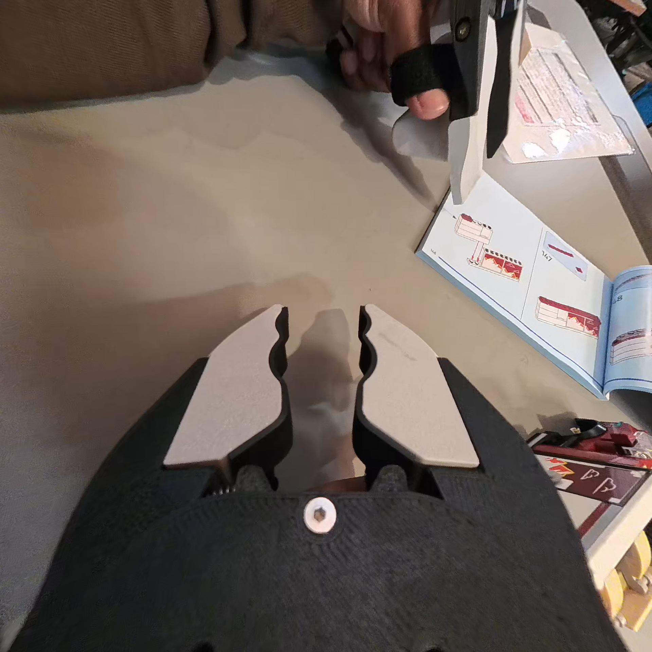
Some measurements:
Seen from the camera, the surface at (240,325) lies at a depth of 6 in.
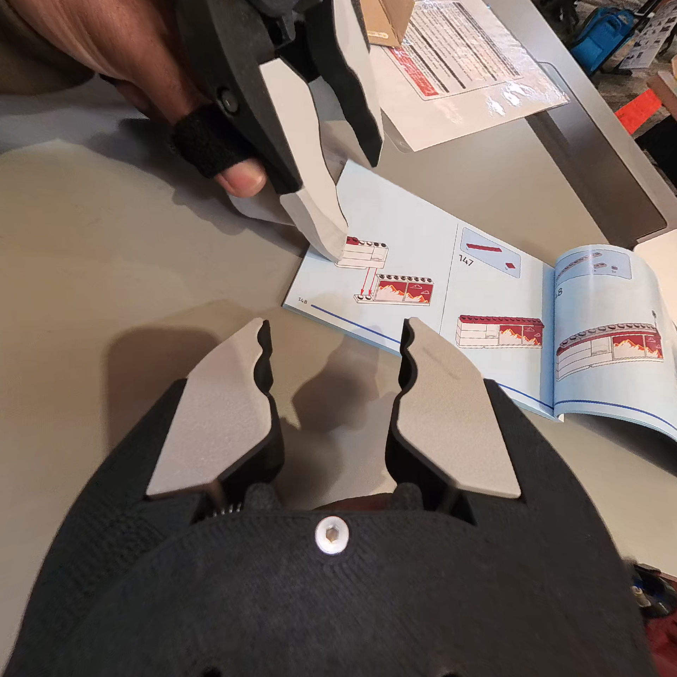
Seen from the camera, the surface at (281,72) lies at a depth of 4 in.
